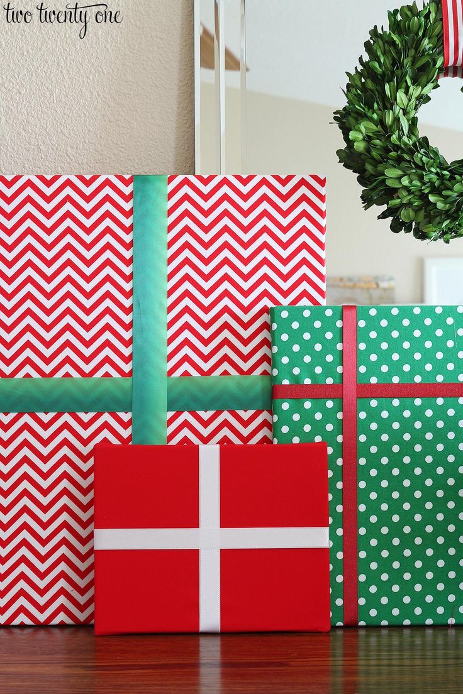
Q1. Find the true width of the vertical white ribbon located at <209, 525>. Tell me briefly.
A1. Just about 21 millimetres.

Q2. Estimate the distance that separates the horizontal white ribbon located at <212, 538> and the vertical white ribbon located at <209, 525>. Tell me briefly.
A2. Around 14 millimetres, point to point.

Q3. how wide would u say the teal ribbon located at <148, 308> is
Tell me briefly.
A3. About 36 millimetres across.

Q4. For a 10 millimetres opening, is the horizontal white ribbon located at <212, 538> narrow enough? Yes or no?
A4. No

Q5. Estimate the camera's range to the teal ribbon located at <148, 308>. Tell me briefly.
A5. 1148 millimetres or so.

